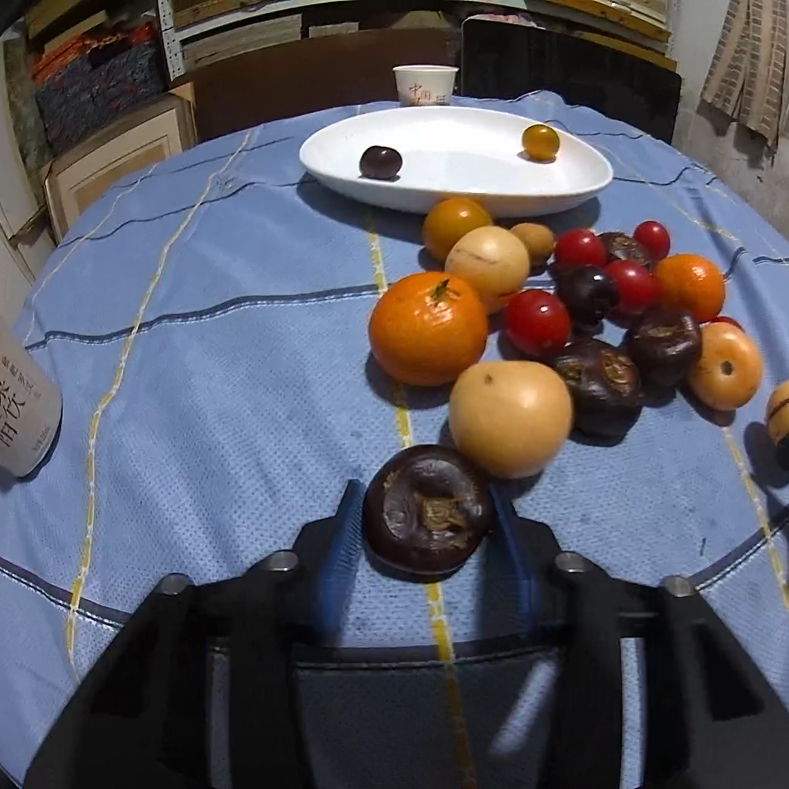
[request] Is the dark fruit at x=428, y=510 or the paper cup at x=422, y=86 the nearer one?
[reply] dark fruit
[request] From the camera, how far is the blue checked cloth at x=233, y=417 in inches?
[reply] 5.6
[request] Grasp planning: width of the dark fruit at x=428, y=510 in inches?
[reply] 1.5
